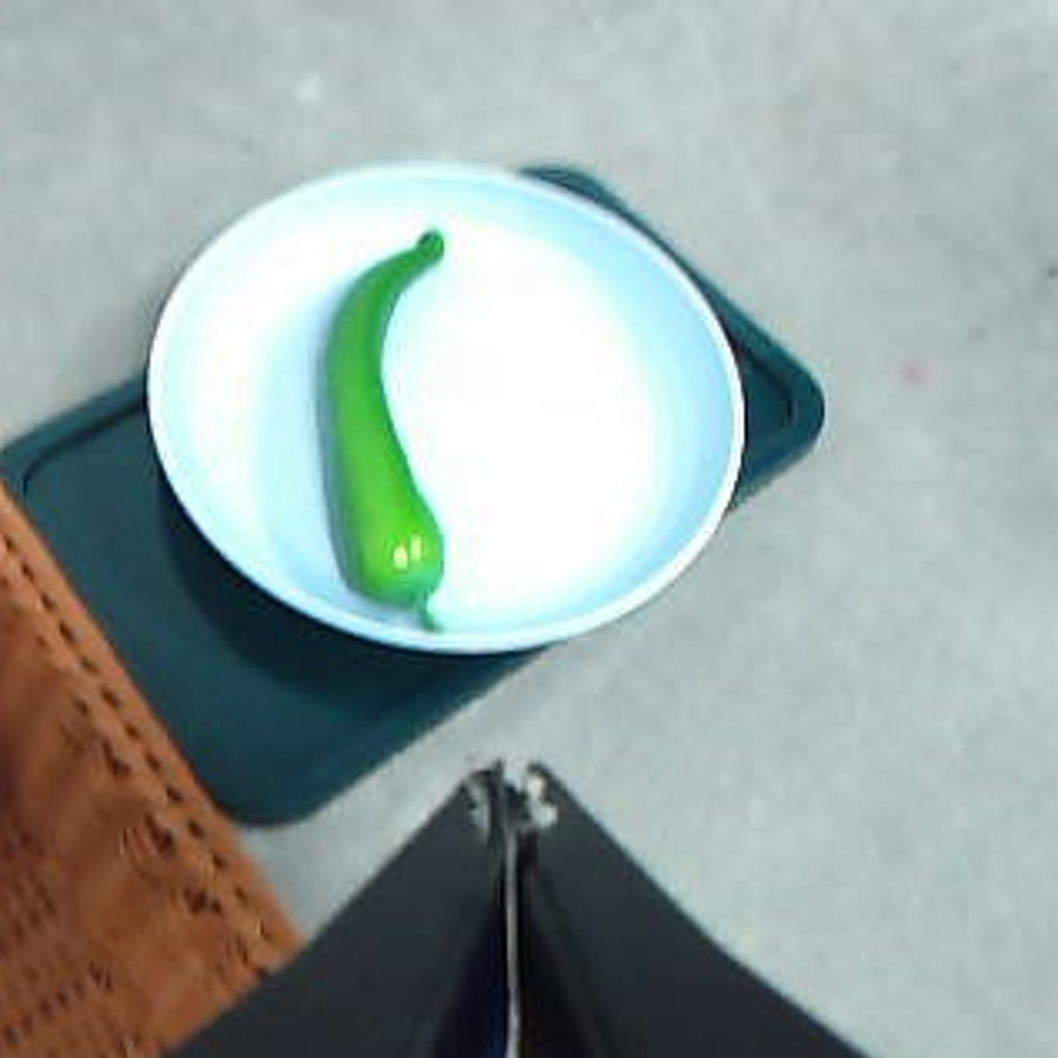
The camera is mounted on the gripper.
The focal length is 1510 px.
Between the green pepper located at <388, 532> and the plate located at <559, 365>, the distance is 4.6 inches.
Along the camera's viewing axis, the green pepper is 18.8 inches out.
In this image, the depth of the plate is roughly 22.0 inches.
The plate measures 7.9 inches across.
